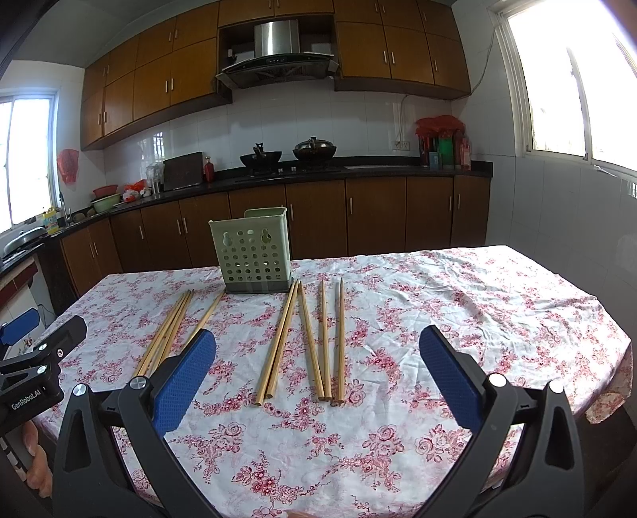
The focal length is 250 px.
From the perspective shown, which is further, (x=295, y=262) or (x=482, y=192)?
(x=482, y=192)

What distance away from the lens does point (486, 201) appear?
155.2 cm

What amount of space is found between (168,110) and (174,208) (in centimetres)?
86.7

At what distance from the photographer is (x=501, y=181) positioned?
4.488 ft

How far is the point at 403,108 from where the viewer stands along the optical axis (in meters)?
1.800

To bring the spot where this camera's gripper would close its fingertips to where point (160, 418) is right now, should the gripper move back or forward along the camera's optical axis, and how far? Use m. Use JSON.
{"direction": "back", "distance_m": 0.075}

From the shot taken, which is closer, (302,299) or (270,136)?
(302,299)

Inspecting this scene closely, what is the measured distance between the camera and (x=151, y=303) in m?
0.411

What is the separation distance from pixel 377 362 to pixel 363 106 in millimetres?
2116

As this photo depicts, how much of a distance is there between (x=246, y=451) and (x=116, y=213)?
82.24 inches

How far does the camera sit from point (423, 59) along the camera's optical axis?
1311mm

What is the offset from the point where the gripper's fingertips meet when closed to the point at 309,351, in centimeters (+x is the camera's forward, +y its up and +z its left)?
(16.9, -8.1, 1.1)

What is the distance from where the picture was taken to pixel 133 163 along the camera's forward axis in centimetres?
184.2

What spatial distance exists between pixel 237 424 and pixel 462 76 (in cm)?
240.5

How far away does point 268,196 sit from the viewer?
1.505 m

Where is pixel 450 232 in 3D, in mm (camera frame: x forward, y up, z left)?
(1637, 197, -989)

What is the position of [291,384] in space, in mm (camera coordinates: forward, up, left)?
(247, -139, 30)

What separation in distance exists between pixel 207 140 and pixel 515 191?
2.479 meters

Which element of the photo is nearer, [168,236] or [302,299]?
[302,299]

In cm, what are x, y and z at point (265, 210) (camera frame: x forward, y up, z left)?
(43.9, 8.9, 9.6)

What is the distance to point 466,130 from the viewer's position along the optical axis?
1.661 meters

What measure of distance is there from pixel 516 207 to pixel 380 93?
1.458 m

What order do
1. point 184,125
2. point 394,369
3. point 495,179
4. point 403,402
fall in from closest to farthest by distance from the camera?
point 403,402, point 394,369, point 495,179, point 184,125

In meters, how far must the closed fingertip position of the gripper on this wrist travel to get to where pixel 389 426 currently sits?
0.152

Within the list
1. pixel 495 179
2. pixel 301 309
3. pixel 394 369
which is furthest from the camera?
pixel 495 179

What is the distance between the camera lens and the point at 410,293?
0.412 meters

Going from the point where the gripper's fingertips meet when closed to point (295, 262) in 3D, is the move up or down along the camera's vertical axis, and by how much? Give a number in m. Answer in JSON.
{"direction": "up", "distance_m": 0.029}
